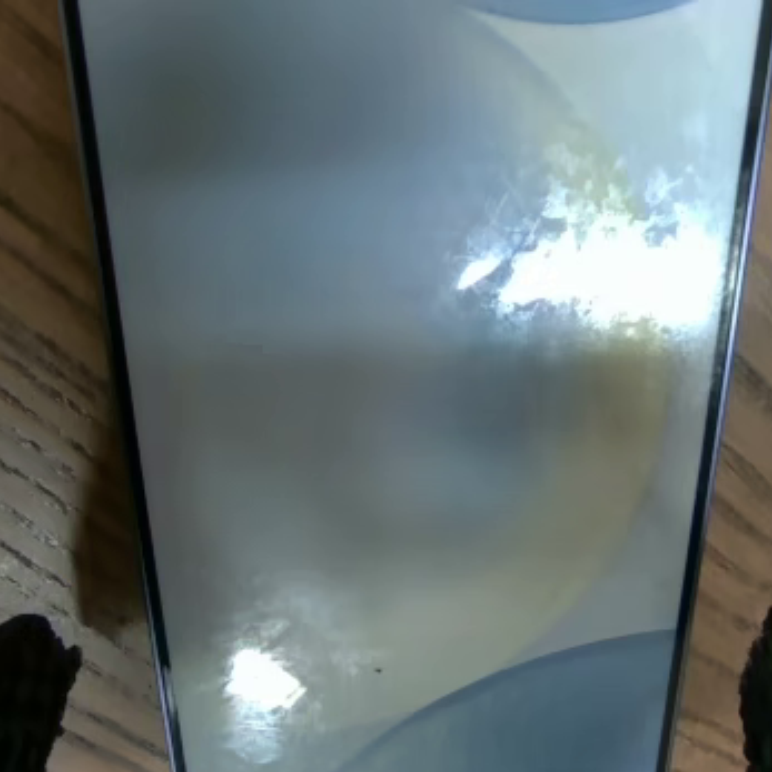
What is the separation between the fingertips and the phone at pixel (421,187)? -> 2.3 in
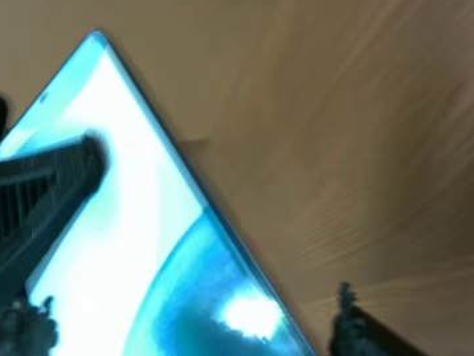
What is the separation between the fingertips and the phone at pixel (182,336)? -> 0.5 in
